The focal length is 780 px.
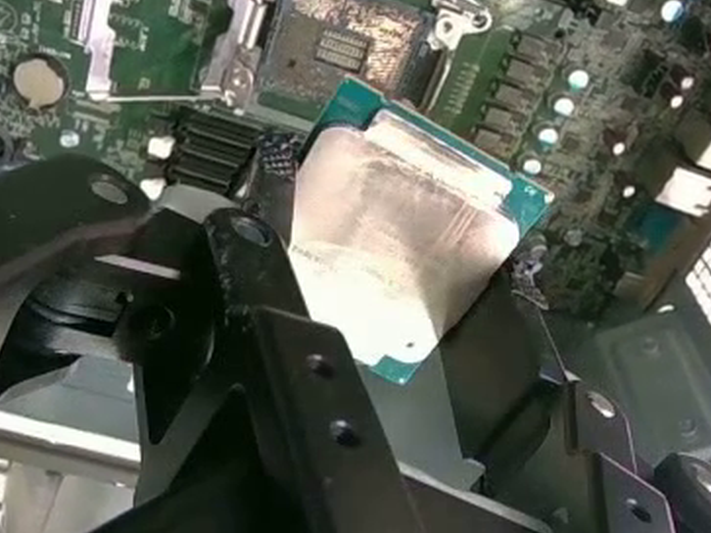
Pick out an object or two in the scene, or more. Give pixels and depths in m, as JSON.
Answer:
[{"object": "cpu cover", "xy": [171, 14], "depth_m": 0.303}]

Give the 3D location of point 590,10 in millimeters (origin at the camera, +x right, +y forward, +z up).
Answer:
(86, 289, 94)

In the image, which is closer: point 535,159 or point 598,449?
point 598,449

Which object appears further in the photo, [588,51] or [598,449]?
[588,51]

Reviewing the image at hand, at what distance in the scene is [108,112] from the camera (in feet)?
1.07

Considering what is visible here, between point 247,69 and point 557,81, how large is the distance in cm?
12.5

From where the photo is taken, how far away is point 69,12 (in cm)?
30.3

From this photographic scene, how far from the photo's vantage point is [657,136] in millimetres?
330

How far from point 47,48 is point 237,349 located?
265mm

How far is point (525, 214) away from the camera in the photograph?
5.91 inches

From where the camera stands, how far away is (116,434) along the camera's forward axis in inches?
8.99

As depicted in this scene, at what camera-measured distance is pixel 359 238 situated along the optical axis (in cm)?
14.0

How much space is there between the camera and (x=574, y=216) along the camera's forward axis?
354 mm

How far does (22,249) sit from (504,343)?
7.9 centimetres

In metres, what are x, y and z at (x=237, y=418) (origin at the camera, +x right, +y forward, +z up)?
(-0.013, 0.086, -0.017)

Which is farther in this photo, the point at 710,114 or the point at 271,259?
the point at 710,114

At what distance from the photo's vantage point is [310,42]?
12.05 inches

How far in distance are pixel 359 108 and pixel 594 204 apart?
0.22 meters
